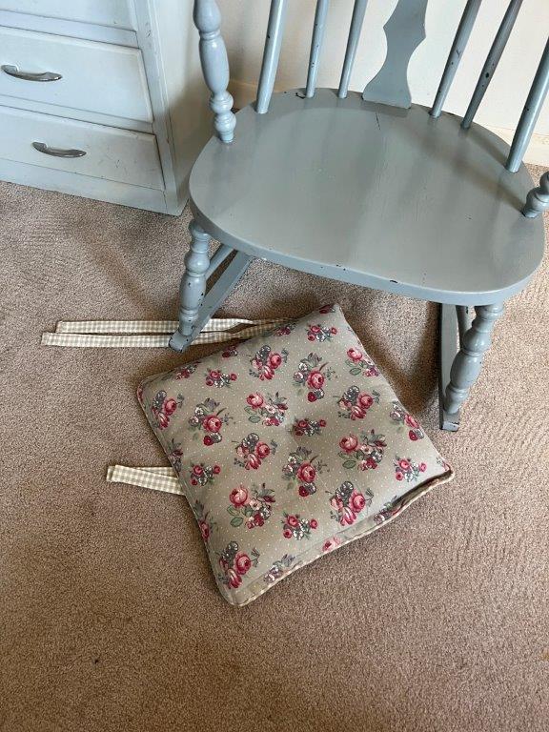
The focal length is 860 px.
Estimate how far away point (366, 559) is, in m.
1.30
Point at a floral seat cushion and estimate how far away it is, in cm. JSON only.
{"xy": [287, 448], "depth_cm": 130.8}
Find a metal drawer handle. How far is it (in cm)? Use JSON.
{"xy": [57, 151], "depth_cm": 151.7}
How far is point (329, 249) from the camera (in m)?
1.15
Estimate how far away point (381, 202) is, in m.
1.19
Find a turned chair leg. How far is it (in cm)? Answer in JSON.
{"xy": [192, 286], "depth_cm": 133.9}
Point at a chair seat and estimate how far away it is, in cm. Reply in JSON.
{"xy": [373, 197], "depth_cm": 119.7}
